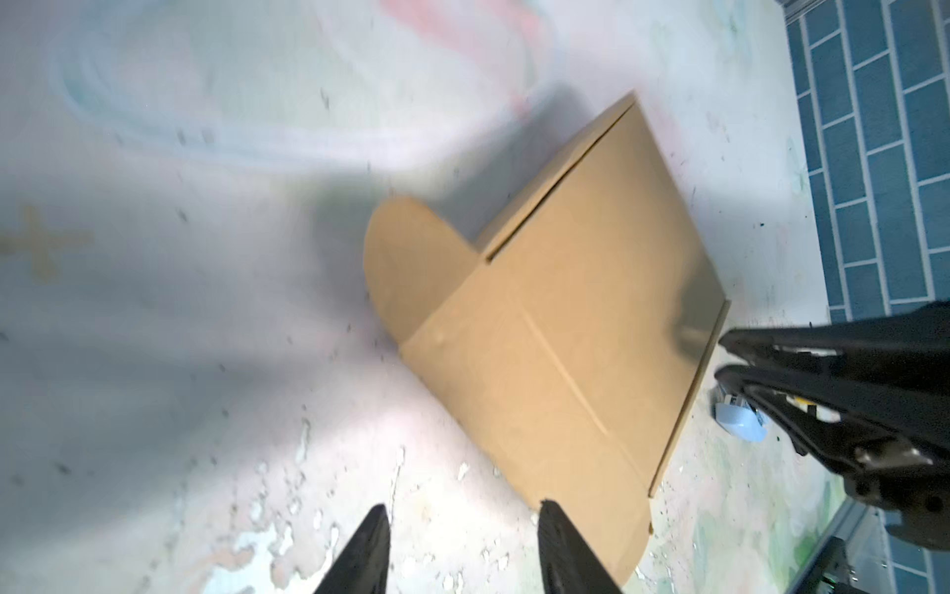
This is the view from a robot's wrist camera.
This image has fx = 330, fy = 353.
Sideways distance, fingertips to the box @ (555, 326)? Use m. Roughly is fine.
0.04 right
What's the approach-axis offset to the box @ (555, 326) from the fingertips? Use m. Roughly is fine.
0.07
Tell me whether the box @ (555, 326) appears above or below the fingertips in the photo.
above
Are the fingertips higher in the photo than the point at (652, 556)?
yes
